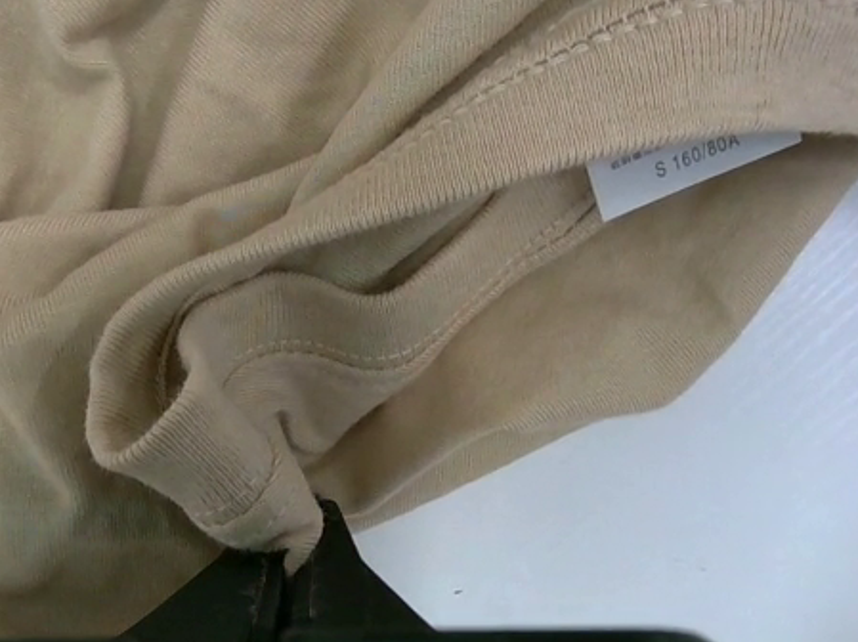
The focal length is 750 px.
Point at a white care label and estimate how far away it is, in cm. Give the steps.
Pixel: (637, 180)
Edges: (595, 192), (771, 134)
Size in pixels = √((771 - 595)² + (192 - 134)²) = 185 px
Physical size ≈ 2.9 cm
Distance = focal length × physical size / size in pixels = 750 × 2.9 / 185 = 11.8 cm
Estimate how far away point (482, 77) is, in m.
0.11
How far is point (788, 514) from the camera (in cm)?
17.2
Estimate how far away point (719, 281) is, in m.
0.14
